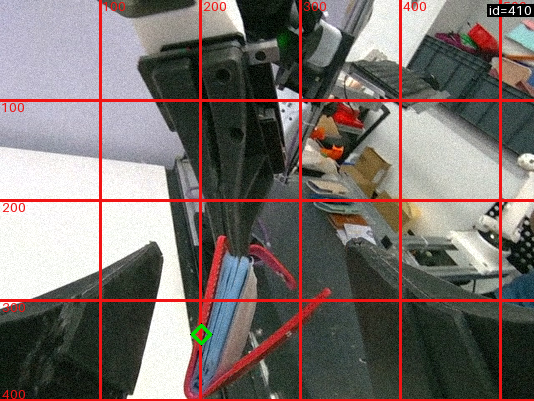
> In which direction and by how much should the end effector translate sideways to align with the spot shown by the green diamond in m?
0.026 left
